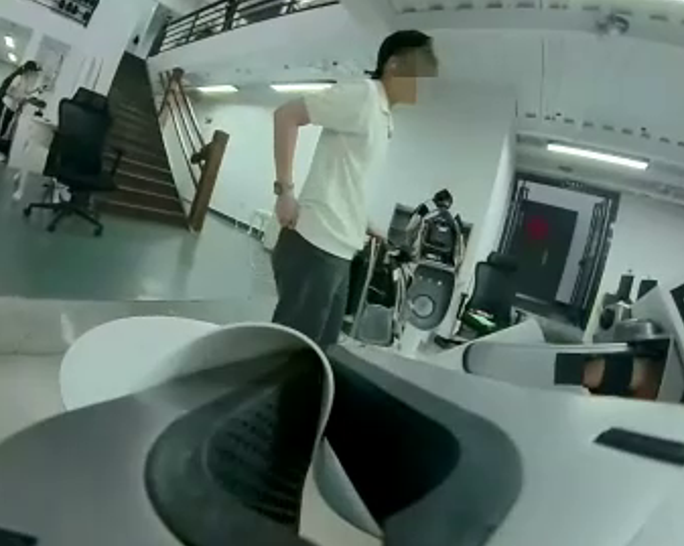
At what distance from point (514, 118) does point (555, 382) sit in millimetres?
4068

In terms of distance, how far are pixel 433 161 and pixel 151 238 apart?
3053mm

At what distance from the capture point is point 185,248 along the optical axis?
2.685 m

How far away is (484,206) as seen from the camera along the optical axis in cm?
301.8

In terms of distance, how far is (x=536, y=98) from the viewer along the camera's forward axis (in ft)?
9.189

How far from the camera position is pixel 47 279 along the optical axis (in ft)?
3.940

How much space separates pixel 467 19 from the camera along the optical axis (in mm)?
1778

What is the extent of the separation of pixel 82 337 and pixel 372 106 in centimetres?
97.3

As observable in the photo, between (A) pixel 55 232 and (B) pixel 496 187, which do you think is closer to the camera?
(A) pixel 55 232

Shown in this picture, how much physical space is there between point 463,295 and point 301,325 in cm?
251.6

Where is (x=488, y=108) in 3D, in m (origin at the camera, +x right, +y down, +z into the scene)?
(1.671, -1.747, 2.923)

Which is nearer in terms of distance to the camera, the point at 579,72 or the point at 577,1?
the point at 577,1

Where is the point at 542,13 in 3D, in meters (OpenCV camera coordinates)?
(1.525, -1.764, 1.501)

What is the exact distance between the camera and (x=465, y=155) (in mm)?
3077

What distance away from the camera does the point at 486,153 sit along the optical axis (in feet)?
9.776

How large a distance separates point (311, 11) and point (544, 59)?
2447 millimetres

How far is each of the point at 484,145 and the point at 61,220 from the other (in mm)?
4101

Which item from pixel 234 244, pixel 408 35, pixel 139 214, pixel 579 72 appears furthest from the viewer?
pixel 234 244

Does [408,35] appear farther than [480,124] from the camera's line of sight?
No

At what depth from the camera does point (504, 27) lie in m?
1.661

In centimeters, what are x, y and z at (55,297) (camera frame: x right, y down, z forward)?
(-131.6, 18.7, 112.1)

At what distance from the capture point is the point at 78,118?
1808mm

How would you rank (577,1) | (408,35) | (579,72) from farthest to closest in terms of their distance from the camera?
(579,72), (577,1), (408,35)
